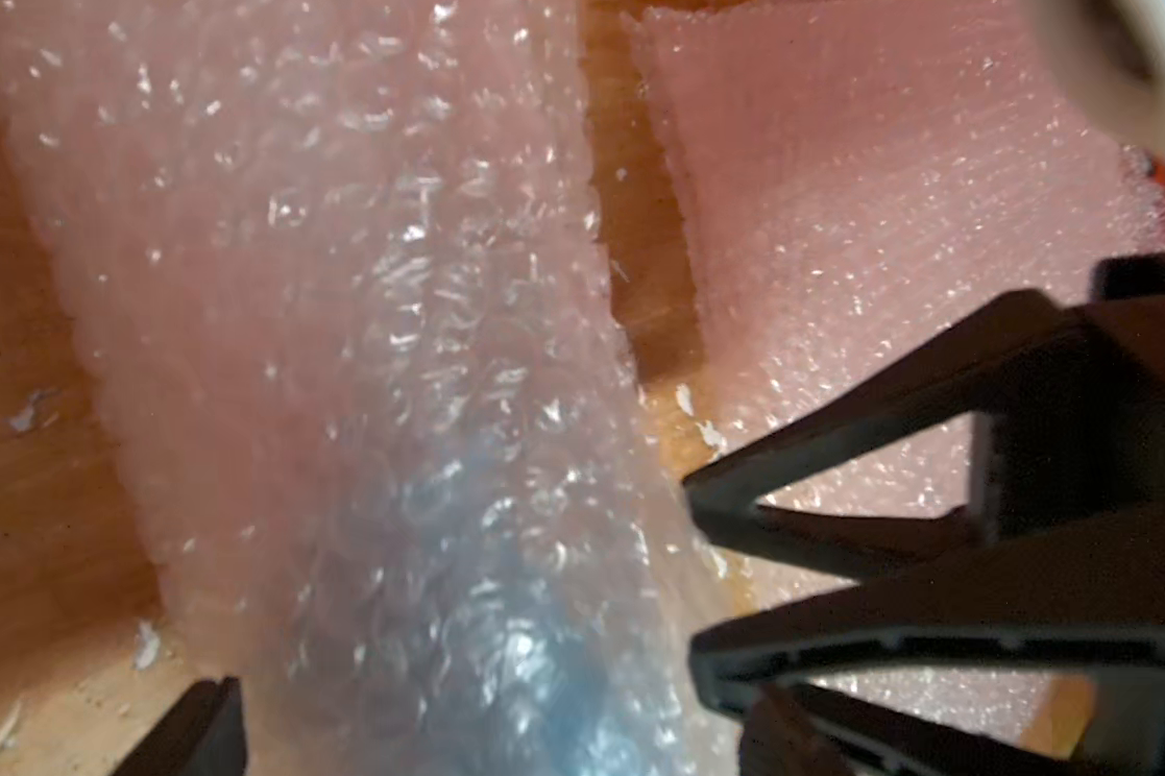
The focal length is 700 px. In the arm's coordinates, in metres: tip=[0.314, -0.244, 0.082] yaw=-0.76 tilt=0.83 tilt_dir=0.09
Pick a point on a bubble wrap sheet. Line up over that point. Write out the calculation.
Bubble wrap sheet: pixel (897, 177)
Spot straight below the gripper: (328, 617)
Error right in the image ≈ 0.232 m
Error up in the image ≈ 0.126 m
Image right, in the arm's axes = (cos(yaw), sin(yaw)) = (cos(-0.76), sin(-0.76)) = (0.725, -0.689)
Image up, in the arm's axes = (-sin(yaw), cos(yaw)) = (0.689, 0.725)
Move = error right × image right + error up × image up = 0.232 × (0.725, -0.689) + 0.126 × (0.689, 0.725) = (0.255, -0.068) m
New position = tip + move = (0.314, -0.244) + (0.255, -0.068) = (0.569, -0.312) m
Length of the move = √(0.255² + (-0.068)²) = 0.264 m
Lined up to begin with (within 0.02 m)? 0.264 ≥ 0.02, so no
